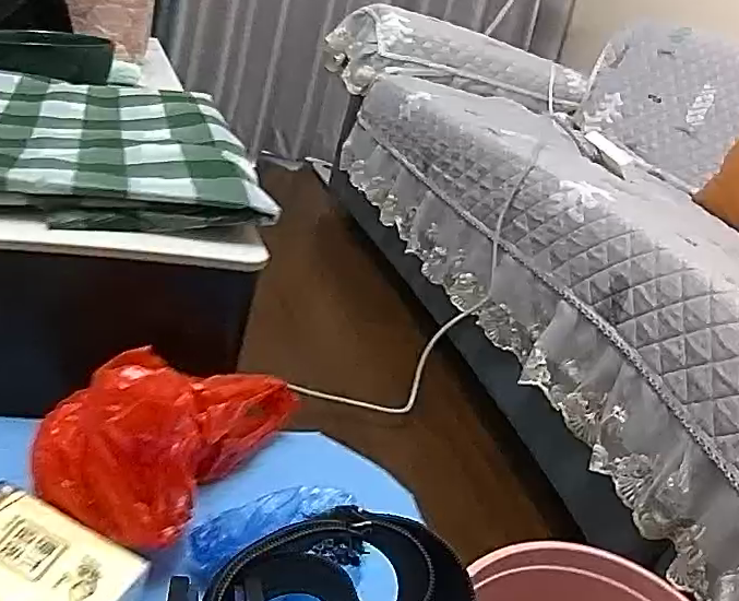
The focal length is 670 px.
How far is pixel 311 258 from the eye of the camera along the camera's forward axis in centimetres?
149.8

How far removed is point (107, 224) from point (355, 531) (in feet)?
0.726

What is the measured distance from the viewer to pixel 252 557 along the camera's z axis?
4.56 inches

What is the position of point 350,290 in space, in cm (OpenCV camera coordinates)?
(-3.8, -2.2, 139.5)

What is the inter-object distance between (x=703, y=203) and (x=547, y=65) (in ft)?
2.400

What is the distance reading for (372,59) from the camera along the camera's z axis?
1611 millimetres

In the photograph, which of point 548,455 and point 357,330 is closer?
point 548,455

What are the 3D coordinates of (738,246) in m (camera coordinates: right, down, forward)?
(0.620, -0.116, 1.004)

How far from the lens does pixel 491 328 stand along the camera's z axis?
102.8 cm

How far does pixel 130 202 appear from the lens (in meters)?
0.299

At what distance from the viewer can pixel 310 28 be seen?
2.065 metres

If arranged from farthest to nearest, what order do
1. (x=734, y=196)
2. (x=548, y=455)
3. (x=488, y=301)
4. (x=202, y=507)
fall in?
(x=734, y=196)
(x=488, y=301)
(x=548, y=455)
(x=202, y=507)

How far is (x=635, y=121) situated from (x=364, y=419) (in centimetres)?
121.3

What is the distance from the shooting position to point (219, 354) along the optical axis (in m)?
0.329

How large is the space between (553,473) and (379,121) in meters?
0.942

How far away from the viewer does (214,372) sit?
0.332 m

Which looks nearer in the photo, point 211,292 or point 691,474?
point 211,292

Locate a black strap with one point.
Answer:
(393, 581)
